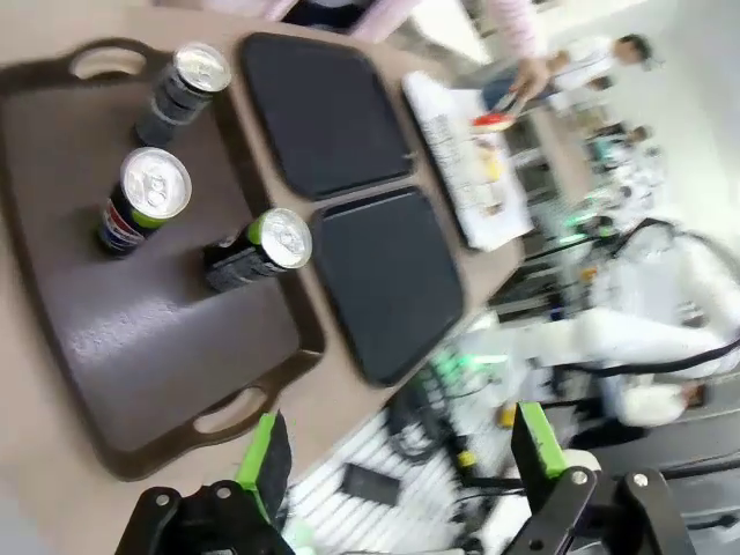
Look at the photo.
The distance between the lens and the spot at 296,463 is 0.44 m.
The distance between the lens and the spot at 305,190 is 0.53 m.
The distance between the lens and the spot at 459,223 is 0.86 m.
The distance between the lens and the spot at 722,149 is 2.95 m.
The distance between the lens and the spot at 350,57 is 0.66 m.
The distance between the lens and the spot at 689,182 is 3.30 m.
